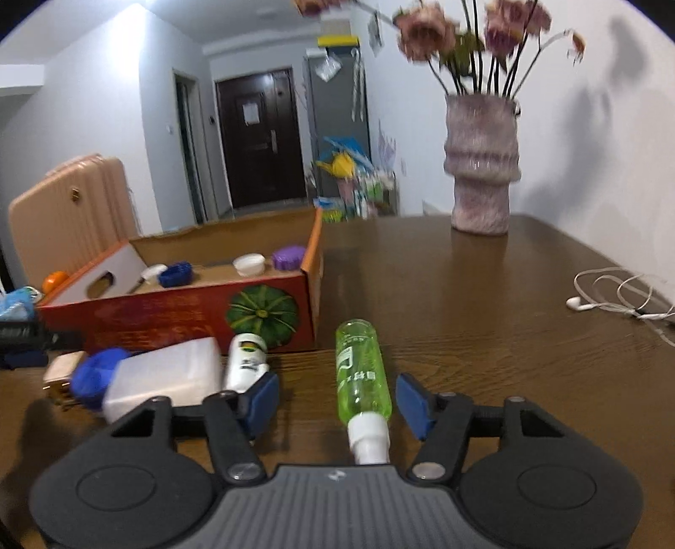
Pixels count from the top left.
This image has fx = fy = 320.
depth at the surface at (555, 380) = 0.20 m.
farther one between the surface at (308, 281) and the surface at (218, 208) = The surface at (218, 208).
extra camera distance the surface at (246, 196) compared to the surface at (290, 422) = 4.36 m.
